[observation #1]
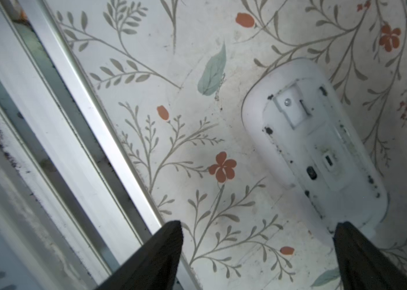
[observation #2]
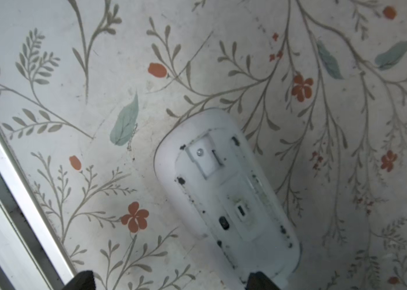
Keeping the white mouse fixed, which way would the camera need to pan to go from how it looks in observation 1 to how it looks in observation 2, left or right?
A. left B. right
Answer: B.
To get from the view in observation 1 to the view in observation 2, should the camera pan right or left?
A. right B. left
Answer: A.
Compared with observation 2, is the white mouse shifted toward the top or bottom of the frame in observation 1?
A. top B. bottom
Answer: A.
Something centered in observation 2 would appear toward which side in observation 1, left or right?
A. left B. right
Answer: B.
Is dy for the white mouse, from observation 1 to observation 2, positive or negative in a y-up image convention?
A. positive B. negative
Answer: B.
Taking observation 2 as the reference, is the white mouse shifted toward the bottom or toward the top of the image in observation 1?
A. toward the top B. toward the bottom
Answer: A.
